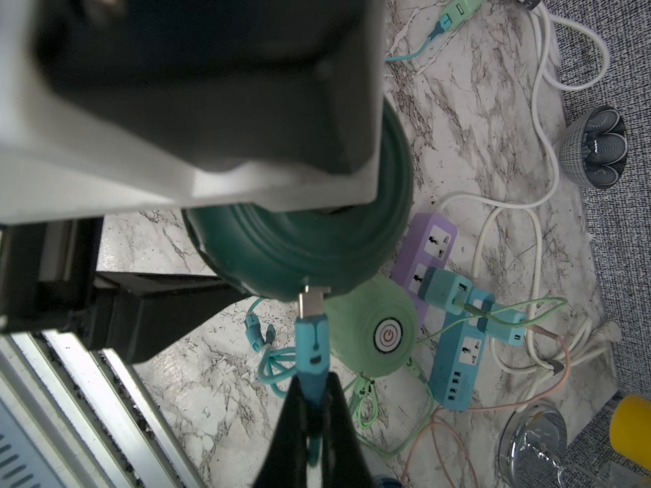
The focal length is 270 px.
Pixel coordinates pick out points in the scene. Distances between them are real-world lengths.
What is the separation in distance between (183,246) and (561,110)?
2.042 ft

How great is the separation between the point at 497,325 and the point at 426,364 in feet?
0.351

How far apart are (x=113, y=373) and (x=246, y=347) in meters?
0.128

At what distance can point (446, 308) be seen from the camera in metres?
0.309

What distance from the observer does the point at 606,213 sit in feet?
1.624

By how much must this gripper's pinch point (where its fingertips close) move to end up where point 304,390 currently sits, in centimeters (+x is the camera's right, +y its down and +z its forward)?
(-0.3, -0.7, -1.4)

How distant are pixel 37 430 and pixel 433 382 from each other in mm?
444

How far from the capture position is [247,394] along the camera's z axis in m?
0.309

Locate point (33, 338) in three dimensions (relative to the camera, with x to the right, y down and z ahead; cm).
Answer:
(-26.1, 7.9, 23.5)

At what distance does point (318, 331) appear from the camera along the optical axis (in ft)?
0.272

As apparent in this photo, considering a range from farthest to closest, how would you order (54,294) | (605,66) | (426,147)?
(605,66) > (426,147) > (54,294)

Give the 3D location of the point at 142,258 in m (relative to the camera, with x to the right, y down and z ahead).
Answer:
(-0.179, 0.013, 0.259)

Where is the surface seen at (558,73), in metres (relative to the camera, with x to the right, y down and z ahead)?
(0.393, -0.268, 0.471)

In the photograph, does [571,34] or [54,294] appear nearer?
[54,294]

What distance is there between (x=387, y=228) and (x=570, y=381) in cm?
67.1

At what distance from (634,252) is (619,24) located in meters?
0.331

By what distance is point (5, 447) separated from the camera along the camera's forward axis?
230mm

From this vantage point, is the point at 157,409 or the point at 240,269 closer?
the point at 240,269

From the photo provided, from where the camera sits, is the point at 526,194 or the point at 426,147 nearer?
the point at 426,147

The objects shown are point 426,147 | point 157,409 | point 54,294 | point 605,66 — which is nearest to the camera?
point 54,294

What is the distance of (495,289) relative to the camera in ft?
1.470

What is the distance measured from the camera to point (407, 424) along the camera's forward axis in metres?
0.400

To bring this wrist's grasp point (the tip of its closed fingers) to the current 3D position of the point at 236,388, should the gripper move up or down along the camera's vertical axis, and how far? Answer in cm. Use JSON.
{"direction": "down", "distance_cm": 10.2}

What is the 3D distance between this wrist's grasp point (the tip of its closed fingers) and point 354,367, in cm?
14.9

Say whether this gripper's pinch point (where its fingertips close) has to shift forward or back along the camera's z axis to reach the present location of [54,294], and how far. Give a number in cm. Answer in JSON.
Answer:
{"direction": "back", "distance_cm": 2.0}

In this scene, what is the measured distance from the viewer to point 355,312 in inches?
9.05

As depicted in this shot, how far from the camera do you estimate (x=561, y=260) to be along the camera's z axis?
0.507 metres
